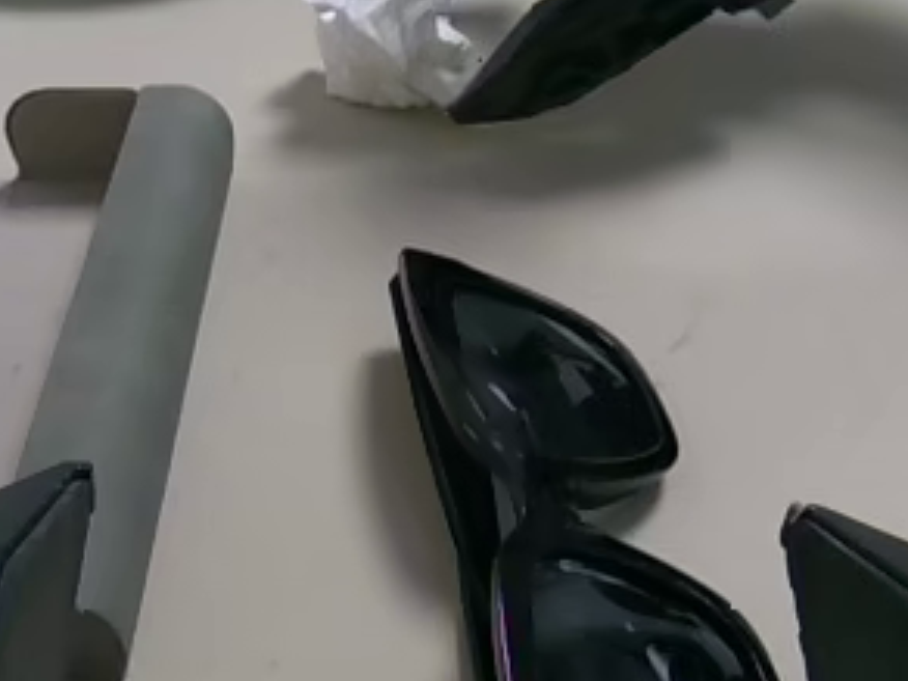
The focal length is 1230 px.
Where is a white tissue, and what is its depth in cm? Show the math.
Pixel: (390, 54)
Edge pixels: (320, 54), (445, 17)
Size in the image = sqrt((445 - 320)^2 + (54 - 17)^2) = 130 px
Real size: about 3.6 cm
Depth = focal length * real size / size in the image = 1230 * 3.6 / 130 = 34.1 cm
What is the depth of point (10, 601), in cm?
10.0
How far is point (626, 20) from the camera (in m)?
0.307
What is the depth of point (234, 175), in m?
0.324
